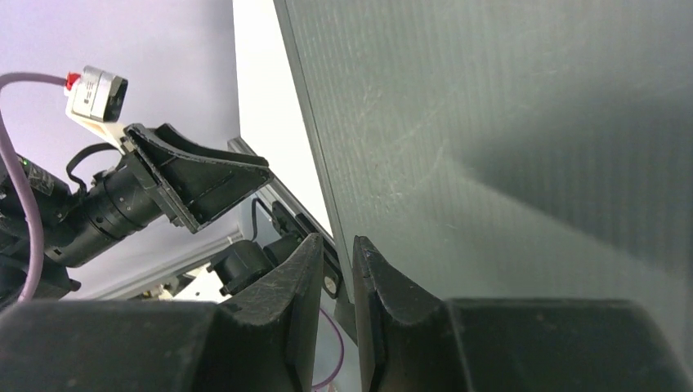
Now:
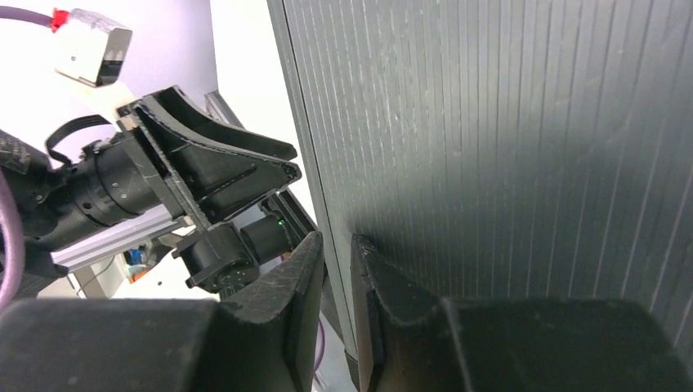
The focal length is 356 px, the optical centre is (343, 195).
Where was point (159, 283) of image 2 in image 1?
[197, 294]
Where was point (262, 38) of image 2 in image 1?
[282, 84]
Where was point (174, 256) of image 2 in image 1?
[209, 270]
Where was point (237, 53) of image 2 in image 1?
[260, 100]
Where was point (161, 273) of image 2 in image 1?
[198, 285]
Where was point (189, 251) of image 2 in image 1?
[221, 265]
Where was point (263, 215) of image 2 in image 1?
[282, 235]
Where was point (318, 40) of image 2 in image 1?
[340, 50]
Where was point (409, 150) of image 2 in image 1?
[395, 97]
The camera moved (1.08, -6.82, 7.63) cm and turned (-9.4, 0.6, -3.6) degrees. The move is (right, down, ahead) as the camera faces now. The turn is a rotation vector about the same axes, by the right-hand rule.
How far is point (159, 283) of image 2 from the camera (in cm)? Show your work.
In image 1: (197, 294)
Lens distortion: small
Without the rotation = (197, 294) rotated by (9.4, -0.6, 3.6) degrees = (193, 225)
Parallax in y = 225 - 283 = -58 px
Pixels from centre = 225 - 195 = 30 px
Depth = (focal length * move down - pixels from centre * move ahead) / parallax = (356 * (-6.82) - 30 * 7.63) / (-58) = (-2427.92 - 228.9) / (-58) = -2656.82 / (-58) = 45.8 cm
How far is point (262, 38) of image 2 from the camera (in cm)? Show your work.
In image 1: (282, 84)
Lens distortion: small
Without the rotation = (282, 84) rotated by (9.4, -0.6, 3.6) degrees = (283, 11)
Parallax in y = 11 - 38 = -27 px
Pixels from centre = 11 - 195 = -184 px
Depth = (focal length * move down - pixels from centre * move ahead) / parallax = (356 * (-6.82) - (-184) * 7.63) / (-27) = (-2427.92 - (-1403.92)) / (-27) = -1024 / (-27) = 37.9 cm
